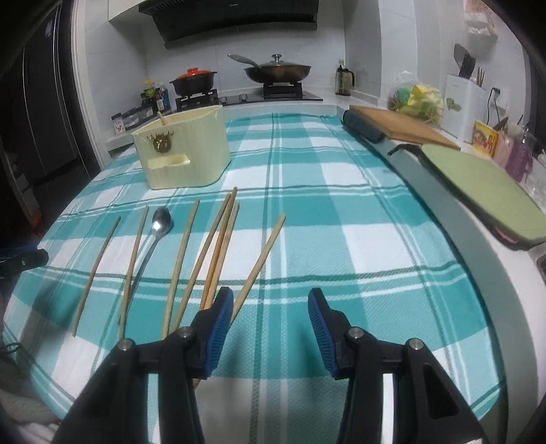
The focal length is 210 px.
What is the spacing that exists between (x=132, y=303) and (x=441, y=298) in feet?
1.100

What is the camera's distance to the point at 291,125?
1.945 ft

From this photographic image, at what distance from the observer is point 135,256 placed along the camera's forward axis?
0.779 ft

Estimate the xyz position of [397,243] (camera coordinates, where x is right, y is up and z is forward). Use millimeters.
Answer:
(157, -9, 222)

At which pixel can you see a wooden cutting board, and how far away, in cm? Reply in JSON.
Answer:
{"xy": [402, 127], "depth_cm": 35.1}

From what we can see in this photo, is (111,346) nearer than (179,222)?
Yes

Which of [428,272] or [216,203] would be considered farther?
[216,203]

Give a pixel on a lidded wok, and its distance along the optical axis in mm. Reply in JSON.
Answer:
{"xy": [276, 71], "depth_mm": 685}

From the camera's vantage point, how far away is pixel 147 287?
20.4 cm

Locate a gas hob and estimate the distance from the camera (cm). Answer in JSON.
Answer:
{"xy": [266, 97], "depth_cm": 78.6}

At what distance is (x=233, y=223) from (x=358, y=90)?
3.557 feet

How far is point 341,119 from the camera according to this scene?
2.016ft

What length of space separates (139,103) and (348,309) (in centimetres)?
138.5

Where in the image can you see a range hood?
(231, 16)

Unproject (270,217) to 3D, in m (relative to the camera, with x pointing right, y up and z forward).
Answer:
(0.001, 0.024, 0.275)

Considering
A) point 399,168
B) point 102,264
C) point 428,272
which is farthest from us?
point 399,168

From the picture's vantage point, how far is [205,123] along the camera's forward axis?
0.948ft

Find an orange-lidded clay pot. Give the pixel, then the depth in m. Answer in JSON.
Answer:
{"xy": [193, 81], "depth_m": 0.743}

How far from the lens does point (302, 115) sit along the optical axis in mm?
665

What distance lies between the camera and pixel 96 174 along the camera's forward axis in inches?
28.33

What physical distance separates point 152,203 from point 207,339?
33.2cm

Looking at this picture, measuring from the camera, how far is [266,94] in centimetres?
81.8
